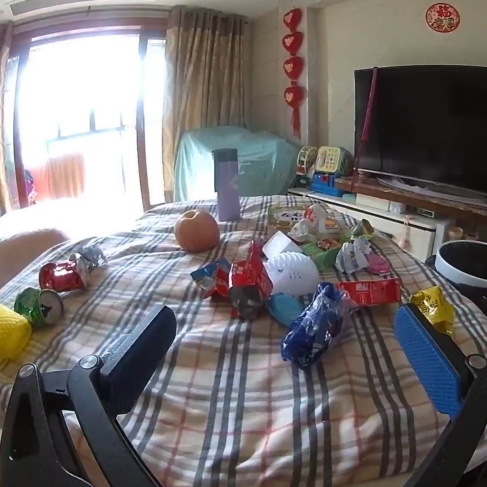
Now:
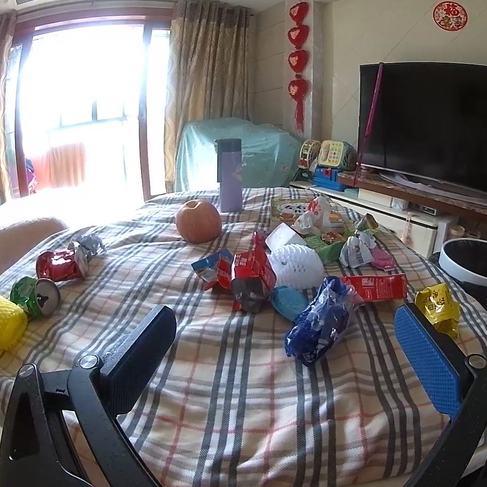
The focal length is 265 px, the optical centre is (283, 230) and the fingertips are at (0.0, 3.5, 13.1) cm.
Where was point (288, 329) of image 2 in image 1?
[284, 334]
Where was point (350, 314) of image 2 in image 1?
[344, 319]
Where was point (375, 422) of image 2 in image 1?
[370, 422]
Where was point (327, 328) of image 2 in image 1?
[321, 332]
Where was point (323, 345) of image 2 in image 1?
[318, 349]
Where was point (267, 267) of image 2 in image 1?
[264, 275]
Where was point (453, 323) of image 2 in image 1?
[447, 324]
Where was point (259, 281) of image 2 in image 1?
[255, 289]
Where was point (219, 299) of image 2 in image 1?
[218, 307]
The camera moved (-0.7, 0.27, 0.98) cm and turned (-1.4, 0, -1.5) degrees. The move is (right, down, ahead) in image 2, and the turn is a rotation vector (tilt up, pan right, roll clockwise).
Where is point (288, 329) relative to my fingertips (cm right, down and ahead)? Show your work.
Match in image 1: (284, 334)
Lens distortion: small
With the camera's turn undone = (284, 334) rotated by (1.4, 0, 1.5) degrees = (281, 327)
Disparity in x = 281 - 288 = -7 px, too small to triangulate
Estimated depth ~ 29.5 cm
Right of the camera ~ 0.6 cm
Down from the camera ~ 11.5 cm
Offset = (right, down, depth) - fingertips = (0.6, 11.5, 29.5) - (0.0, 3.5, 13.1) = (0.6, 8.0, 16.4) cm
Between the fingers? no
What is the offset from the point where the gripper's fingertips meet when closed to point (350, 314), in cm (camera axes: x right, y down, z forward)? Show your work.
Match in image 1: (344, 319)
Lens distortion: small
With the camera's turn undone = (344, 319) rotated by (1.4, 0, 1.5) degrees = (341, 313)
Disparity in x = 341 - 350 = -9 px, too small to triangulate
Estimated depth ~ 26.3 cm
Right of the camera ~ 7.0 cm
Down from the camera ~ 8.9 cm
Offset = (right, down, depth) - fingertips = (7.0, 8.9, 26.3) - (0.0, 3.5, 13.1) = (7.0, 5.4, 13.2) cm
Between the fingers? no
